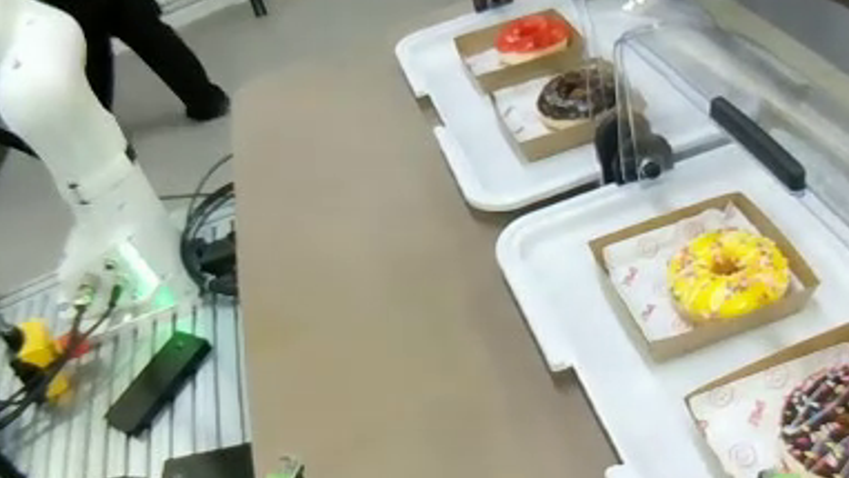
[request] Quick one: depth of the black handle at (x=727, y=116)?
[reply] Roughly 45.8cm.
[request] Check whether the width of the yellow donut is under 20cm. True or false?
[reply] True.
[request] Using depth, how far is the black handle at (x=727, y=116) from the yellow donut at (x=727, y=274)?
[reply] Roughly 16.9cm.
[request] Estimate how far from the lens the yellow donut is.
[reply] Roughly 59.3cm.
